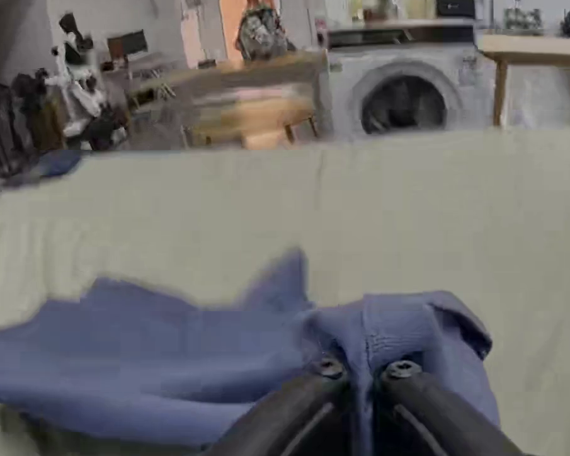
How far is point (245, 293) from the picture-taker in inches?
18.08

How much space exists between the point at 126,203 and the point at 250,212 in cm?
33.2

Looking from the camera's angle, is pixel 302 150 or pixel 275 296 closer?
pixel 275 296

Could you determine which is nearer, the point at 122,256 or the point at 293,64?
the point at 122,256

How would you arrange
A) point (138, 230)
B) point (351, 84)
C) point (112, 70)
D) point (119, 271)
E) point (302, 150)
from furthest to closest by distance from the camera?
point (112, 70) > point (351, 84) > point (302, 150) > point (138, 230) > point (119, 271)

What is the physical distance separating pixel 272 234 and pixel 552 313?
0.410 meters

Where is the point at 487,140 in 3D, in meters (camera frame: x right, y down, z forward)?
(0.478, -0.206, 0.738)

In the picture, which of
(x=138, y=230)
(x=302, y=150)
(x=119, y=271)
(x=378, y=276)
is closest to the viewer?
(x=378, y=276)

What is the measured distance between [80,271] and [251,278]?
320 mm

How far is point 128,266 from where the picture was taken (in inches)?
22.05

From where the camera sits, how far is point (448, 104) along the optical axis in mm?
1253

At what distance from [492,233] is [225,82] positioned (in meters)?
1.405

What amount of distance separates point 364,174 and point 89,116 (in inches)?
154.61

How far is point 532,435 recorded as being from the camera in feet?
0.711

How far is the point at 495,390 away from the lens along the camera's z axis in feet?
0.869

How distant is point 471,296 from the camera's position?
1.208 feet

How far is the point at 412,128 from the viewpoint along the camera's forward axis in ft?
4.557

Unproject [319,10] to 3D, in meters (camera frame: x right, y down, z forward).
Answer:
(0.454, -3.688, 5.350)

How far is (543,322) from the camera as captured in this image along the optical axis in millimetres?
303

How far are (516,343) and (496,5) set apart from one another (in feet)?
26.523

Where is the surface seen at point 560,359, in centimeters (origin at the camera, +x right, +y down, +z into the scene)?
(25.6, 13.8, 26.2)

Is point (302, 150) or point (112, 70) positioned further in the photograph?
point (112, 70)

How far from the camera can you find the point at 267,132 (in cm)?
164.6
